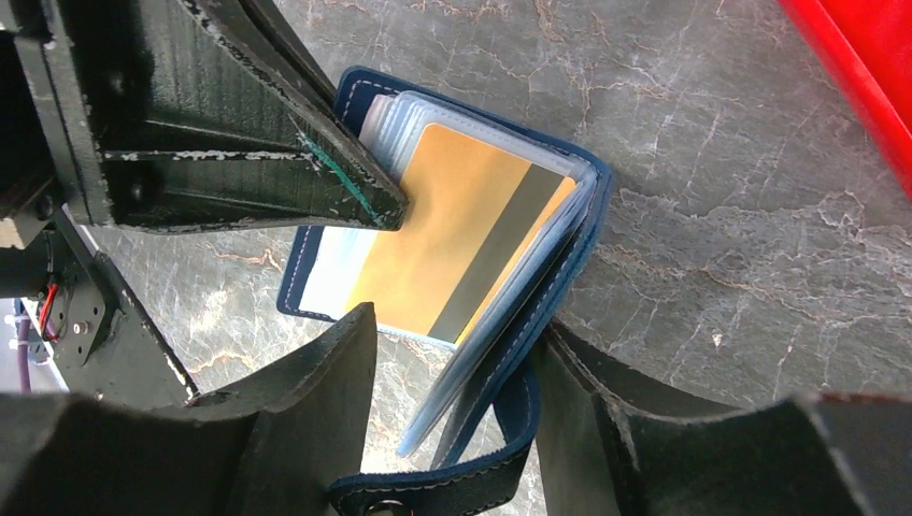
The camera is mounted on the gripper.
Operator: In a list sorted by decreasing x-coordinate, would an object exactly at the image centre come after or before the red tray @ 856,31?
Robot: after
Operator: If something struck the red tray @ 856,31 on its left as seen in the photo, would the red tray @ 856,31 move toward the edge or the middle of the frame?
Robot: the edge
